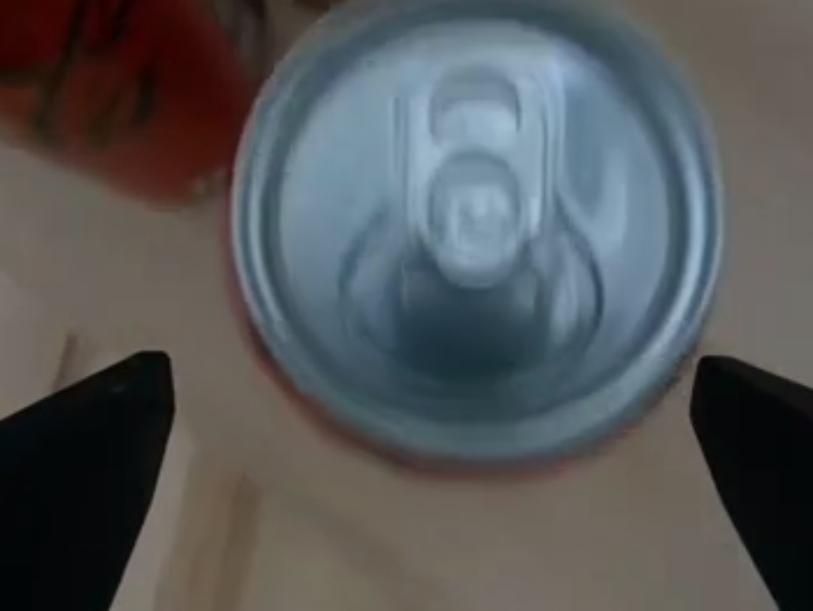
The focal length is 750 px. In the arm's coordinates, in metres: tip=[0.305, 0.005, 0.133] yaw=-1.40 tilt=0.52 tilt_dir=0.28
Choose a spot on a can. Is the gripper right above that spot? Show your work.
Can: pixel (477, 189)
Going straight down, the gripper lands at: (441, 393)
Gap right in the image ≈ 0.004 m
Gap up in the image ≈ 0.024 m
Image right, in the arm's axes = (cos(yaw), sin(yaw)) = (cos(-1.40), sin(-1.40)) = (0.170, -0.985)
Image up, in the arm's axes = (-sin(yaw), cos(yaw)) = (0.985, 0.170)
Move = gap right * image right + gap up * image up = 0.004 * (0.170, -0.985) + 0.024 * (0.985, 0.170) = (0.024, 0.000) m
New position = tip + move = (0.305, 0.005) + (0.024, 0.000) = (0.329, 0.005) m
Length of the move = sqrt(0.024^2 + 0.000^2) = 0.024 m
Lined up (within 0.02 m)? 0.024 >= 0.02, so no
